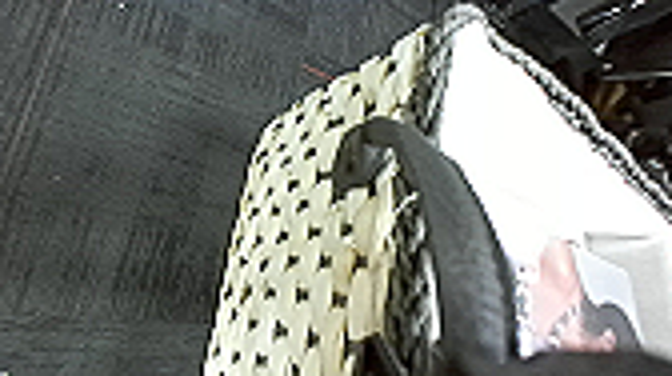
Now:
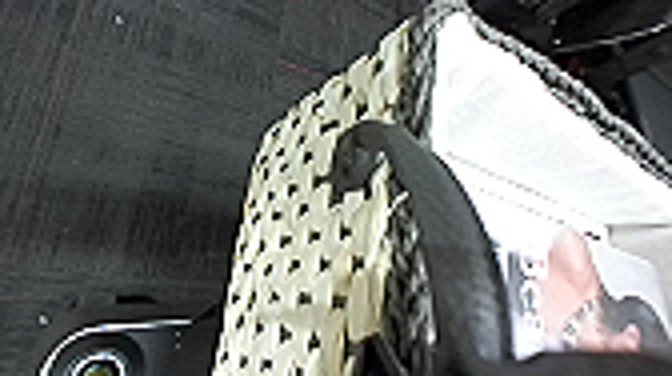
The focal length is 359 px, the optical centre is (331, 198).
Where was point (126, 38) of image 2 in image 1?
[128, 27]
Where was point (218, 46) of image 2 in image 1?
[236, 43]
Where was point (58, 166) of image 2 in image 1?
[34, 183]
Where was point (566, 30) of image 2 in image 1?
[620, 54]
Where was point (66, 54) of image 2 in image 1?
[52, 42]
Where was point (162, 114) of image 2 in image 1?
[166, 122]
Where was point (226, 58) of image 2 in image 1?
[244, 58]
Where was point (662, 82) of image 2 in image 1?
out of view
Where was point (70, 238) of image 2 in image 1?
[44, 272]
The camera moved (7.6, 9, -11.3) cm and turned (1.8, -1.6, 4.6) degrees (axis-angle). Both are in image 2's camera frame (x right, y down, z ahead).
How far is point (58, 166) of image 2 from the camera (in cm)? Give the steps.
Same point in image 1: (34, 183)
Lens distortion: small
Without the rotation = (34, 183) rotated by (-1.8, 1.6, -4.6) degrees = (51, 217)
Shift in y = 217 − 166 = 51 px
Pixels from centre = 217 − 198 = 19 px
Depth = (focal length × move down − pixels from centre × move ahead) ÷ shift = (359 × 9 − 19 × (-11.3)) ÷ 51 = (3231 − (-214.7)) ÷ 51 = 3445.7 ÷ 51 = 67.6 cm
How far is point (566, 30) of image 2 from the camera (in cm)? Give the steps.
Same point in image 1: (620, 54)
Lens distortion: small
Without the rotation = (620, 54) rotated by (-1.8, 1.6, -4.6) degrees = (621, 41)
Shift in x = 621 − 566 = 55 px
Pixels from centre = 621 − 331 = 290 px
Depth = (focal length × move right − pixels from centre × move ahead) ÷ shift = (359 × 7.6 − 290 × (-11.3)) ÷ 55 = (2728.4 − (-3277)) ÷ 55 = 6005.4 ÷ 55 = 109.2 cm
